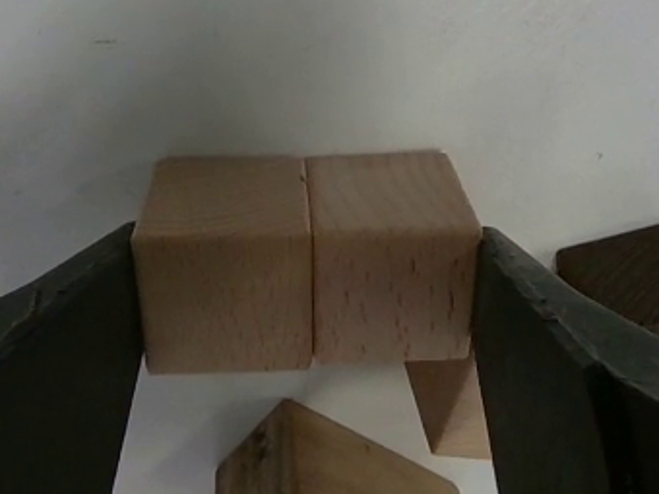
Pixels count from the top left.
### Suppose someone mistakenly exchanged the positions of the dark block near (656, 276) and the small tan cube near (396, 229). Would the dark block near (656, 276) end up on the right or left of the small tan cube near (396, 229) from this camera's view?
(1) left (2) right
1

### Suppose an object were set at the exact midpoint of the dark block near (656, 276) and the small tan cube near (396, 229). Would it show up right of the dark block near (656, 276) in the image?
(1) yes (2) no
2

